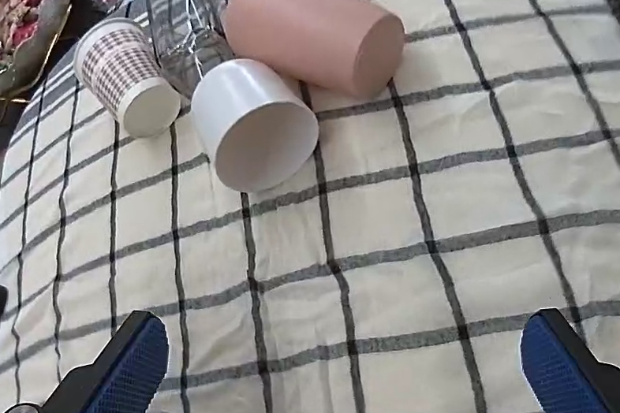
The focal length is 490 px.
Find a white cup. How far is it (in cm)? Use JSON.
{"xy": [255, 132], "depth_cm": 27.2}
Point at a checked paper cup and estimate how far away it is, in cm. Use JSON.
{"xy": [124, 87], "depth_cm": 32.9}
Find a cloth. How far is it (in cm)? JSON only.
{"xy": [494, 233], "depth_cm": 25.1}
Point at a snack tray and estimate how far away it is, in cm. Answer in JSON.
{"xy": [6, 27], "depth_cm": 60.0}
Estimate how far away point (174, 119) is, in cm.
36.7
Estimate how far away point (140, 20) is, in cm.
44.7
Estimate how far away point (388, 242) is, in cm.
27.0
